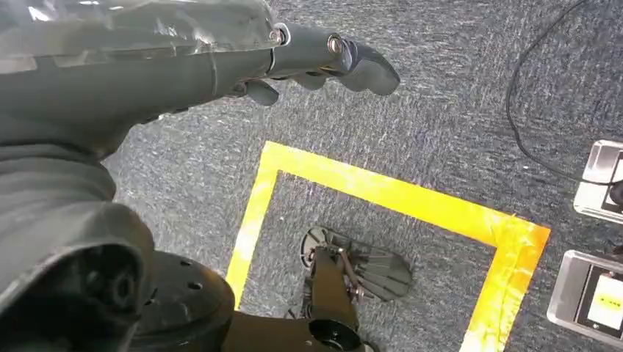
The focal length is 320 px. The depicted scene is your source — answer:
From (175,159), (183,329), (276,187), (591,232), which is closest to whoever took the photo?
(183,329)

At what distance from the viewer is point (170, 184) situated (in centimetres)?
95.9

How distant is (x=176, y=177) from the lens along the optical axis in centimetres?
94.6

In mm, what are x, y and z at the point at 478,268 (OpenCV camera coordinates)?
(280, 158, 541)

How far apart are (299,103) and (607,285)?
25.39 inches

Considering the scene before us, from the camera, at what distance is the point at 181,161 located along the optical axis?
3.082 feet

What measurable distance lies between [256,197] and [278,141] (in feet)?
0.495

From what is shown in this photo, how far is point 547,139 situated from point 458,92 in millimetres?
164

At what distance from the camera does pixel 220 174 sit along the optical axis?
0.860 m

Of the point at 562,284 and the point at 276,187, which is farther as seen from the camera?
the point at 276,187

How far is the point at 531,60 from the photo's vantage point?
20.70 inches

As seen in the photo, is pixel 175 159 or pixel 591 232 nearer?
pixel 591 232

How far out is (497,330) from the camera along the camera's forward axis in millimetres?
519

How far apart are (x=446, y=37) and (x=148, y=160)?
92.1 cm

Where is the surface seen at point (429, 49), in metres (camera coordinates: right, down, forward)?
(0.219, -0.249, 0.608)

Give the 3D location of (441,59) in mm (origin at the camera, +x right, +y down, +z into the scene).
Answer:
(238, -225, 597)

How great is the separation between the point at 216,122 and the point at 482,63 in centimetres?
66.1

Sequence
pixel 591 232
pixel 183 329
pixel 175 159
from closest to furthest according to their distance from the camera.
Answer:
pixel 183 329 → pixel 591 232 → pixel 175 159

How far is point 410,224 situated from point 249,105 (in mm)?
501

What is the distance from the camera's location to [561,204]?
1.611 ft

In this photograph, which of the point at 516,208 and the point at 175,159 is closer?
the point at 516,208

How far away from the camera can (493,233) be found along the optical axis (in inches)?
20.99

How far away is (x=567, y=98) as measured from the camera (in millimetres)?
499
